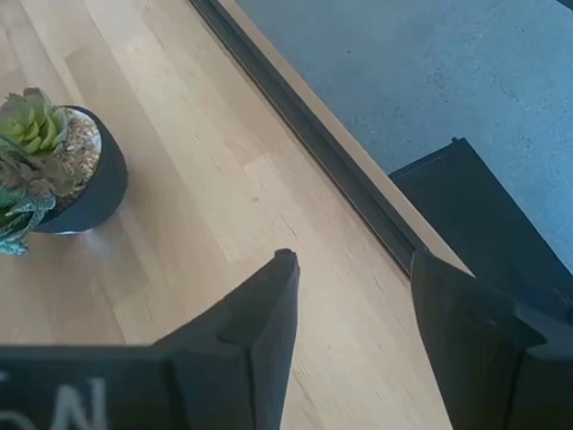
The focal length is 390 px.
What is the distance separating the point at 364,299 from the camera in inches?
10.52

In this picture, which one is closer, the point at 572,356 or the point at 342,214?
the point at 572,356

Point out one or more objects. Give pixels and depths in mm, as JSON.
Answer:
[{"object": "small green potted plant", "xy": [41, 167], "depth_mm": 268}]

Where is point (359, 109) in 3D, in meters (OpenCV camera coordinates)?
(0.262, -0.375, 1.360)

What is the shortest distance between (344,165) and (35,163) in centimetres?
21.4

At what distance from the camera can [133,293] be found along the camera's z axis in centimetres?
30.9

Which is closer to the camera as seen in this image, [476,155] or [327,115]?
[327,115]

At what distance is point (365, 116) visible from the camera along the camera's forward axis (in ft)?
4.412

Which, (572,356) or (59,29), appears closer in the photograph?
(572,356)

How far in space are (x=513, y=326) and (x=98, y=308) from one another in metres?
0.313

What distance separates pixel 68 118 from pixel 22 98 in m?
0.035

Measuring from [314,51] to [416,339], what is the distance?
1.448 meters

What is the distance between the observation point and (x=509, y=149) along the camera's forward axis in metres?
1.194

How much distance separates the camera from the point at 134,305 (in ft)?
1.000

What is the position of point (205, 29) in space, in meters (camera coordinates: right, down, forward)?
(-0.083, -0.194, 0.409)

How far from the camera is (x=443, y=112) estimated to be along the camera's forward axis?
1.291 metres

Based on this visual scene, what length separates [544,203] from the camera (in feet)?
3.625

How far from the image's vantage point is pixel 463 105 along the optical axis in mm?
1288
